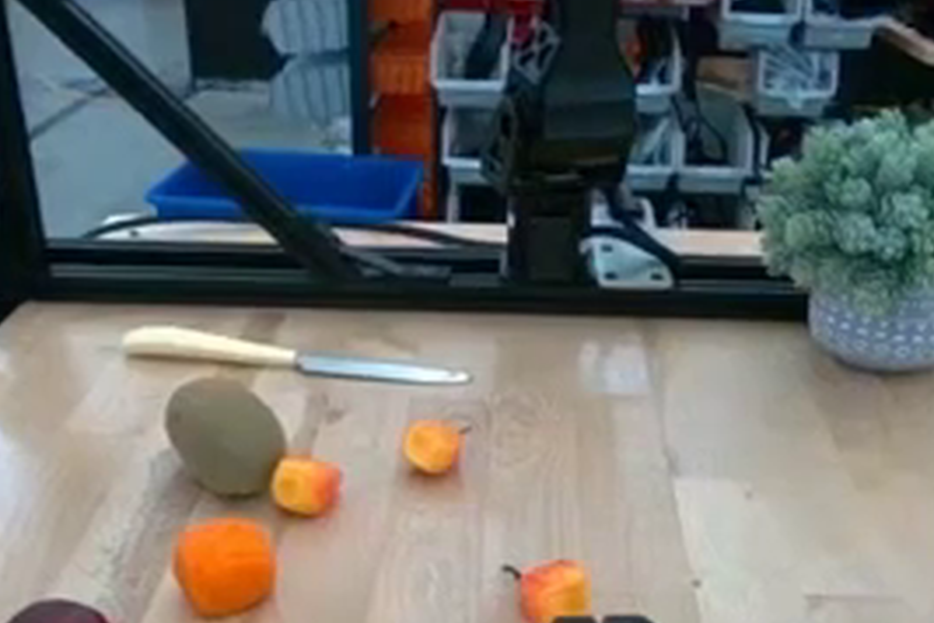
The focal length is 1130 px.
### Teleop here, how wide is the brownish-green oval fruit at (225, 432) so I can set the jaws? Answer in a sentence.
It's about 6.5 centimetres across.

### How much distance separates the camera from the brownish-green oval fruit at (225, 432)? Answer in a sentence.
It's about 54.4 centimetres away.

